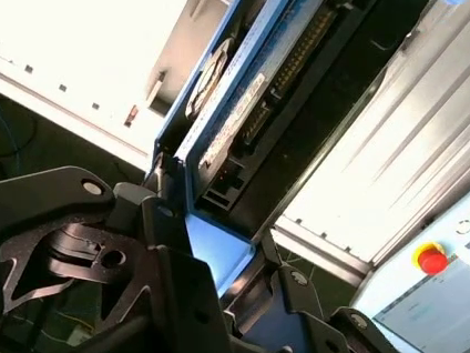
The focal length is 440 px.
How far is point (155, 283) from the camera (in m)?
0.091
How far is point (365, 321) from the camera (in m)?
0.124
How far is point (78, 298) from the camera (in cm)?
158.0
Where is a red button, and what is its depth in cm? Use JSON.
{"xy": [431, 260], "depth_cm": 50.0}
